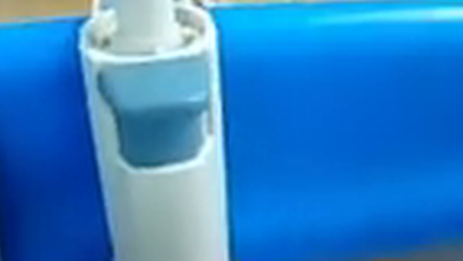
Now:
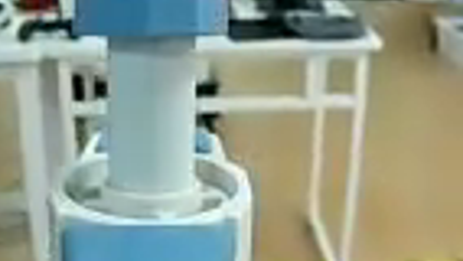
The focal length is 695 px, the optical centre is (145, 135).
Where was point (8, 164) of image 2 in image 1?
out of view
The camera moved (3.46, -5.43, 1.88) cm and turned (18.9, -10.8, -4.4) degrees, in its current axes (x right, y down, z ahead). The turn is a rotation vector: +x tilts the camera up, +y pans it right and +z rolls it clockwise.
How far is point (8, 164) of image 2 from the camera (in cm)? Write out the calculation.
In image 1: out of view, so can't triangulate
Depth ≈ 280.3 cm
